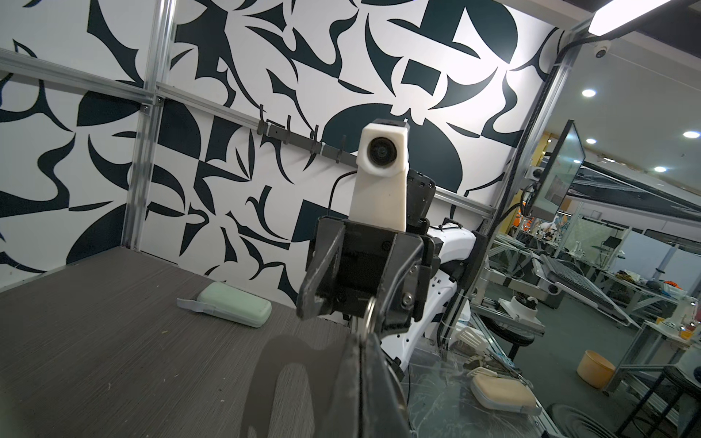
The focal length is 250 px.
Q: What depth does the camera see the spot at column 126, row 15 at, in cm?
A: approximately 57.4 cm
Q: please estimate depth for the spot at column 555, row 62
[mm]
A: approximately 645 mm
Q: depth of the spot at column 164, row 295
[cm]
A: approximately 60.9 cm
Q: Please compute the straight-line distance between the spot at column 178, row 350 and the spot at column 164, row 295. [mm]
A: approximately 181 mm
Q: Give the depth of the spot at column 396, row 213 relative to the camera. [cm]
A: approximately 19.7 cm
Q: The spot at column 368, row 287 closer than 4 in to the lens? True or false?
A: false
